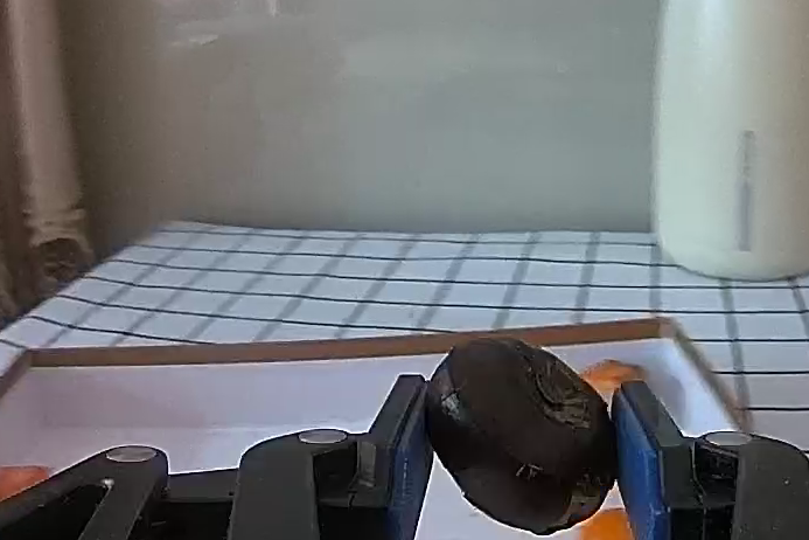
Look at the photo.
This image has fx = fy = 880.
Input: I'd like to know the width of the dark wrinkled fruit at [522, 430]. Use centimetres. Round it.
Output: 3 cm.
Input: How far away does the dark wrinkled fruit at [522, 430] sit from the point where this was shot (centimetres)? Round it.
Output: 13 cm.
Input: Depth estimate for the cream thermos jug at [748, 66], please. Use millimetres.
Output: 540 mm.
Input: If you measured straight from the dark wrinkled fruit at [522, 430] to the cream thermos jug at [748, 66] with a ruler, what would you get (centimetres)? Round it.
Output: 45 cm.
